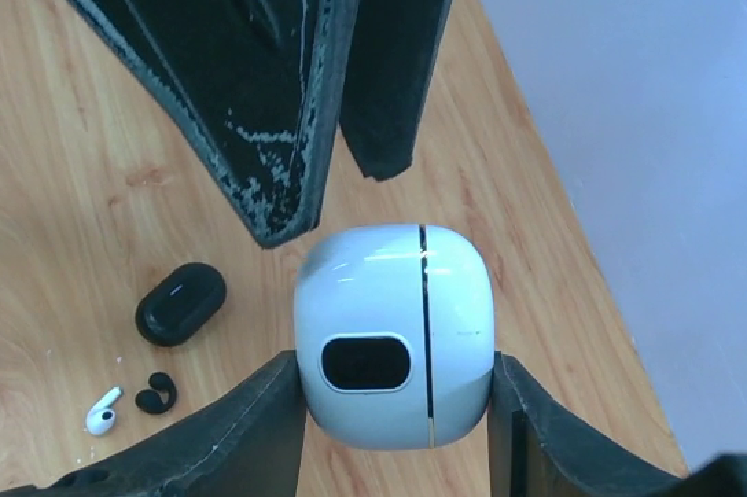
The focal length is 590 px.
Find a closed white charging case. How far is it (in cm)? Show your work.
Location: (392, 332)
Edges: (395, 224), (395, 449)
Size in the image = 449 - 224 = 225 px
Real size ≈ 5.1 cm
Depth = focal length · real size / size in the image = 590 · 5.1 / 225 = 13.4 cm
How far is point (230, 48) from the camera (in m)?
0.098
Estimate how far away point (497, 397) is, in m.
0.120
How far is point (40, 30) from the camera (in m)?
0.435
